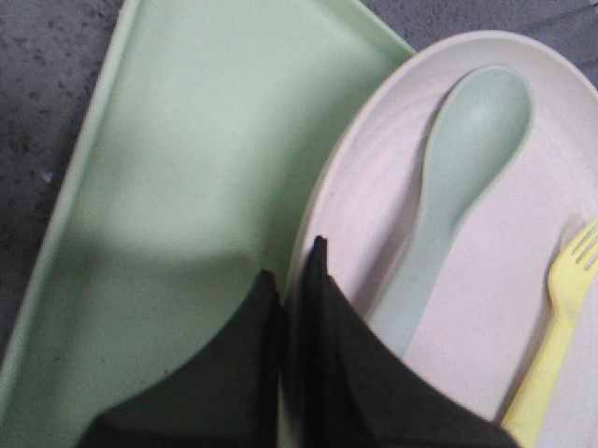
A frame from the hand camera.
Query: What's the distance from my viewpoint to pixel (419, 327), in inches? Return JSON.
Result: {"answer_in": 6.8}
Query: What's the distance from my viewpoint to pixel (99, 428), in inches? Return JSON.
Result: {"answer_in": 2.1}
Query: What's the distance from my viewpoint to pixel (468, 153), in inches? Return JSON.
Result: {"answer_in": 7.3}
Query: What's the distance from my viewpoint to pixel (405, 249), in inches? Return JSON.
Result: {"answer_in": 6.7}
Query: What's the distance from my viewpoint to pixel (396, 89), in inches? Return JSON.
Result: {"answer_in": 6.0}
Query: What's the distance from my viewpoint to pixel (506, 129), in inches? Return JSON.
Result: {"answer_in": 7.6}
